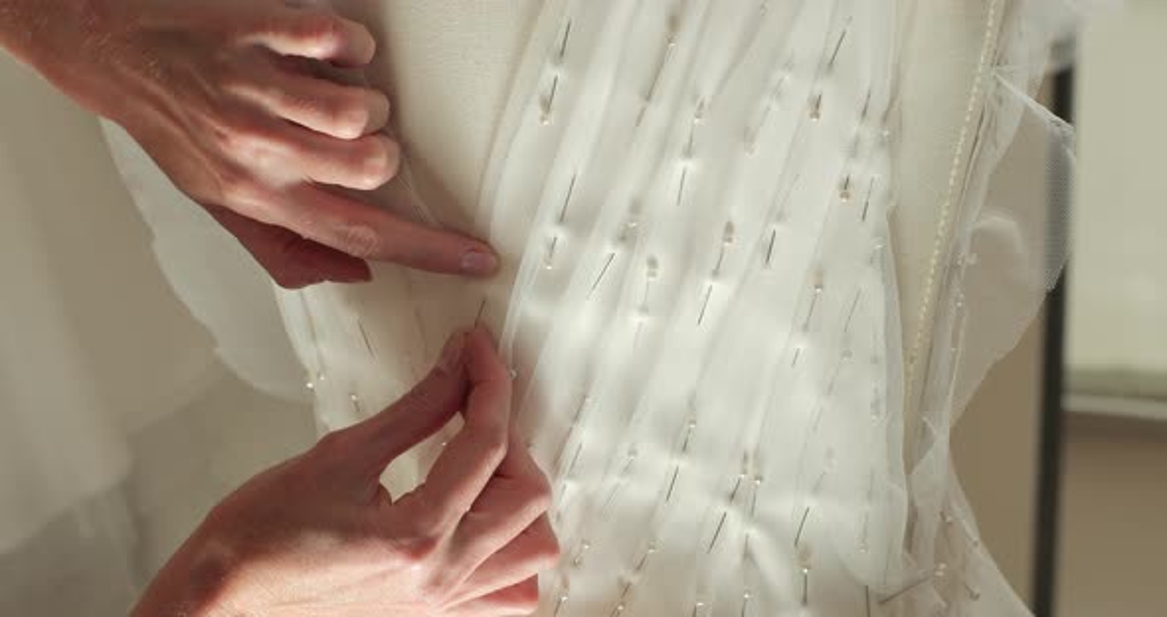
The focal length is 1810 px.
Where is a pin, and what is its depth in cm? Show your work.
Position in the image: (661, 64)
Edges: (637, 125), (675, 18)
Size in the image = sqrt((675 - 637)^2 + (125 - 18)^2) = 114 px
Physical size: about 3.7 cm
Depth = focal length * physical size / size in the image = 1810 * 3.7 / 114 = 58.7 cm
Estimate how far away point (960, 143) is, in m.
0.618
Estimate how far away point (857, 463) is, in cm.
65.3
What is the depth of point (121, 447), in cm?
86.4
